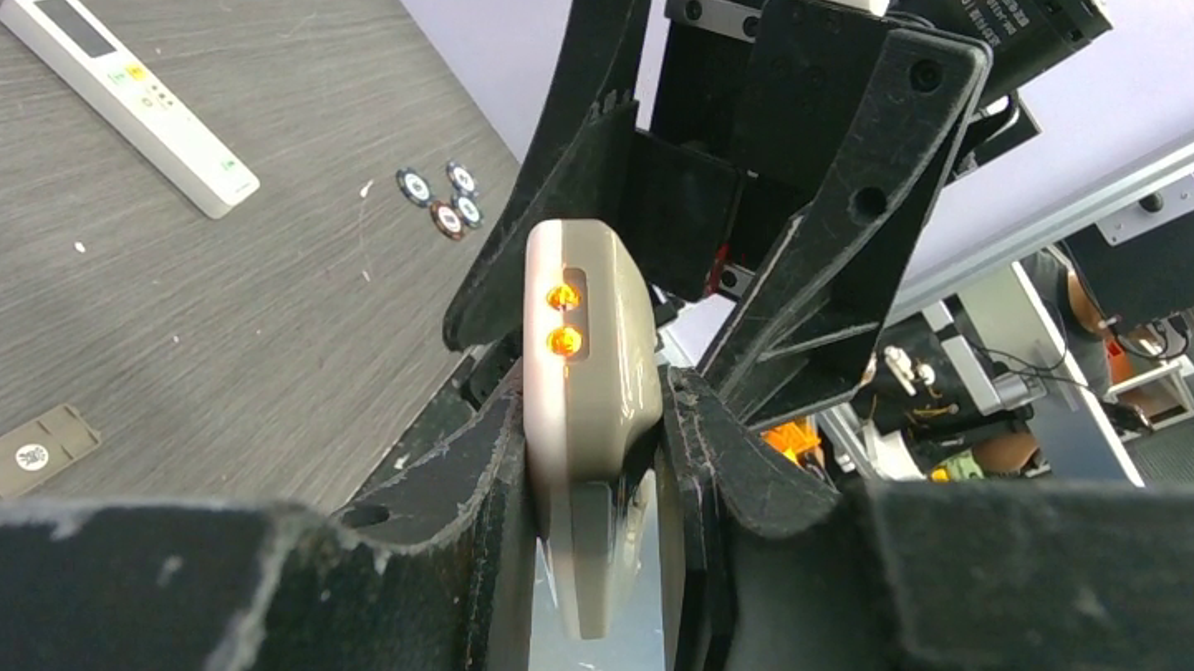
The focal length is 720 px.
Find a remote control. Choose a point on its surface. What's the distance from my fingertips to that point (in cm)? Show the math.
Where the fingertips would meet: at (607, 370), depth: about 14.9 cm
Remote control: at (45, 15), depth: about 38.3 cm
Forward = object depth - fingertip depth = 38.3 - 14.9 = 23.4 cm
Right of the fingertips: about -31.0 cm
Down from the fingertips: about -16.2 cm
Distance = sqrt(forward^2 + right^2 + down^2) = sqrt(23.4^2 + (-31.0)^2 + (-16.2)^2) = 42.1 cm
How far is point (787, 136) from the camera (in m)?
0.203
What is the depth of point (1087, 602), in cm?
3.1
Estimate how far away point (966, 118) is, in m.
0.175
